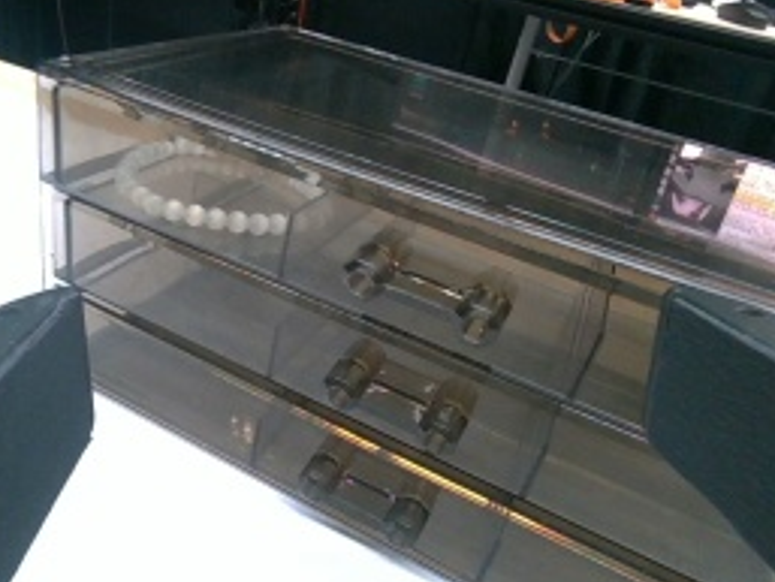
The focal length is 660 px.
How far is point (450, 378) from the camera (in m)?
0.156
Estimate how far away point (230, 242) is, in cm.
17.1
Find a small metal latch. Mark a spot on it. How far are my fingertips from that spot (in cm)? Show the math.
Where the fingertips would meet: at (361, 312), depth ≈ 11.2 cm
Small metal latch: at (420, 402), depth ≈ 16.2 cm
Ahead = object depth − fingertip depth = 16.2 − 11.2 = 5.0 cm
Right of the fingertips ≈ 1.9 cm
Down from the fingertips ≈ 2.5 cm
Distance = √(ahead² + right² + down²) = √(5.0² + 1.9² + 2.5²) = 5.9 cm
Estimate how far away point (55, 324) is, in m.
0.083
